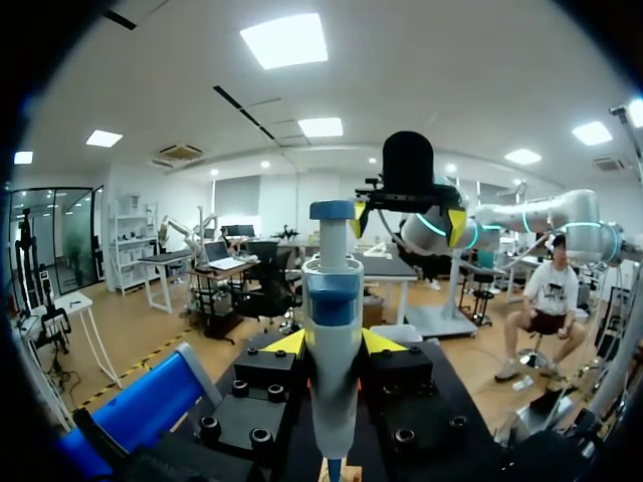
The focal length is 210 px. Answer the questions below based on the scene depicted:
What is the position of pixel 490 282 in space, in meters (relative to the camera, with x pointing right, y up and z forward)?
(2.156, -0.431, 2.296)

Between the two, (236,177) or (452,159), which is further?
(236,177)

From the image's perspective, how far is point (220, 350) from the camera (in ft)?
5.54

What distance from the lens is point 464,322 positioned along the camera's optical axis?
6.723ft

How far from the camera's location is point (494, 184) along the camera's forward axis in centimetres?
461.3

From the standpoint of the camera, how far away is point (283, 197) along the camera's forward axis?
5.30 meters

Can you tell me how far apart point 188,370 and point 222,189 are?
6.23m

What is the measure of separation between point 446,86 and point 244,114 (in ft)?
7.87

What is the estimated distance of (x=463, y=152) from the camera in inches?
124.82

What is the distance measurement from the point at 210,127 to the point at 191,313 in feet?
8.69

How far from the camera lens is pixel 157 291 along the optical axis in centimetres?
293.8

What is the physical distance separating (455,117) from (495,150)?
1.43 m

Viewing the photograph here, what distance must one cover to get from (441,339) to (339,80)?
289.7cm

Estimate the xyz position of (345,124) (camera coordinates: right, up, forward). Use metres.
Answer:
(0.191, 1.843, 2.706)

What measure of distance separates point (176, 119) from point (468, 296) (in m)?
5.25

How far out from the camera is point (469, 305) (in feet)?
9.06

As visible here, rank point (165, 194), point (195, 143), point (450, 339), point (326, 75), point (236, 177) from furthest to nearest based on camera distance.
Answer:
1. point (236, 177)
2. point (165, 194)
3. point (195, 143)
4. point (450, 339)
5. point (326, 75)

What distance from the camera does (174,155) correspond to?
2.90m

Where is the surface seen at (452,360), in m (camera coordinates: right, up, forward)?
(1.112, -1.015, 1.551)

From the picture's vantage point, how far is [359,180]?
513.5cm

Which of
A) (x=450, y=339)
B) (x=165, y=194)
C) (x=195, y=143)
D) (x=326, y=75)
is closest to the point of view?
(x=326, y=75)

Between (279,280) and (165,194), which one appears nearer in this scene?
(279,280)
